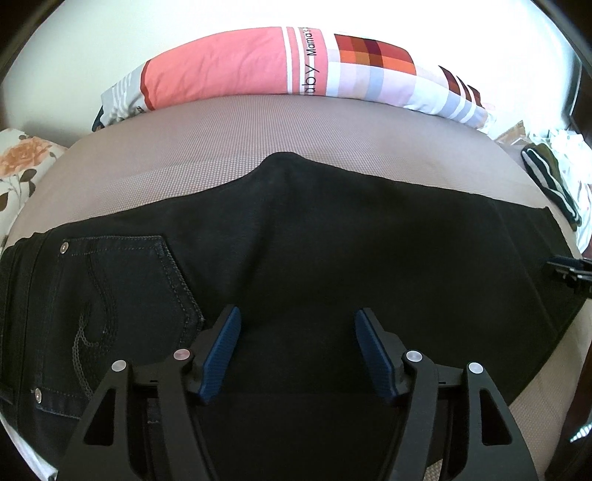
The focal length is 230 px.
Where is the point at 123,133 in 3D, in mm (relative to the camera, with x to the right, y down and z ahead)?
(-312, -211, 281)

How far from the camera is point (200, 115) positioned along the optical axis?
11.84 inches

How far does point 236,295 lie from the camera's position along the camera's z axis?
0.118 m

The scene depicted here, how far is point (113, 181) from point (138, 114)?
0.930ft

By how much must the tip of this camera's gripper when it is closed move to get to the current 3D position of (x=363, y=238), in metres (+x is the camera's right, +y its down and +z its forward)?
(0.044, -0.043, 0.016)

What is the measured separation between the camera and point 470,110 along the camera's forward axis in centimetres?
38.7

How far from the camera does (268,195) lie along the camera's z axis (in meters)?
0.154

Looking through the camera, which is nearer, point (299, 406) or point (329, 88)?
point (299, 406)

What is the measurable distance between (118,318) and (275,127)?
0.277 meters

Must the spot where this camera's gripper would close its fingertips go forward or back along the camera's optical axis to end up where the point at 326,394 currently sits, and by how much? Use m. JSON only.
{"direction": "back", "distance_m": 0.037}

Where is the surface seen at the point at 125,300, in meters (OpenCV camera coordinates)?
(-0.097, 0.028, 0.101)

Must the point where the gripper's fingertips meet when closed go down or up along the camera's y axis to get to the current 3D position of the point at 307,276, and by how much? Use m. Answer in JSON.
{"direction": "up", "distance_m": 0.020}

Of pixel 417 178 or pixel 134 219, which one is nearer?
pixel 134 219

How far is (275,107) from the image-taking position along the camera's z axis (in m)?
0.323

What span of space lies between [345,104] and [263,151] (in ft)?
0.815

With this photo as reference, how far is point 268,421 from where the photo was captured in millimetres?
82

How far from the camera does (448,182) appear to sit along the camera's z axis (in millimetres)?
230

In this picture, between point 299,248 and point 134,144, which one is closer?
point 299,248

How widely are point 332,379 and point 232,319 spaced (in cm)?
5.6

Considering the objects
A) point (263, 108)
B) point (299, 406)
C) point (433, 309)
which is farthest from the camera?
point (263, 108)

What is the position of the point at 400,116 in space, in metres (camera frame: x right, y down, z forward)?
(0.205, -0.267, 0.363)

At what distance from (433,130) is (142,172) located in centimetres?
49.6

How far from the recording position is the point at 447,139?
1.094 feet

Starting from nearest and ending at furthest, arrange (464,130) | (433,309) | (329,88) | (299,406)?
(299,406), (433,309), (329,88), (464,130)

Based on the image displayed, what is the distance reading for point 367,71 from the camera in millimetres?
322

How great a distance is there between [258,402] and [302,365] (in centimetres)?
2.9

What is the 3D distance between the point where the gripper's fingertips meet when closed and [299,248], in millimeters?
37
